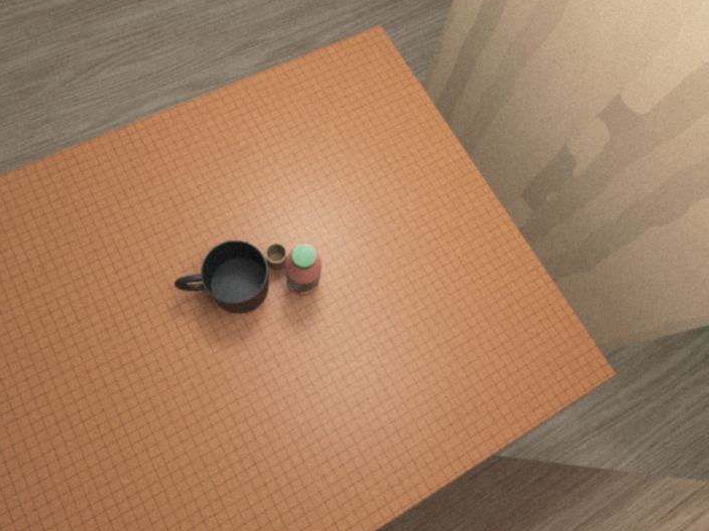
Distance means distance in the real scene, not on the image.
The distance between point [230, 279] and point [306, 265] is 15.1 cm.
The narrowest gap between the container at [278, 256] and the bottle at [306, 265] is 0.9 cm.
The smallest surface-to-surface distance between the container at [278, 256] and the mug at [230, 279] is 0.7 cm.
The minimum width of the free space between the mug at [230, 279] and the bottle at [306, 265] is 2.3 cm.
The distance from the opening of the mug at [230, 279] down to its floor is 6.7 cm.
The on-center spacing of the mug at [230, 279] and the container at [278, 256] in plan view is 6.4 cm.
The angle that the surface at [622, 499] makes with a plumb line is 0°.
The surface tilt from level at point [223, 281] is 0°.
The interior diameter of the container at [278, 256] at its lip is 2.6 cm.
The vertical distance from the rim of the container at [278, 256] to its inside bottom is 3.6 cm.
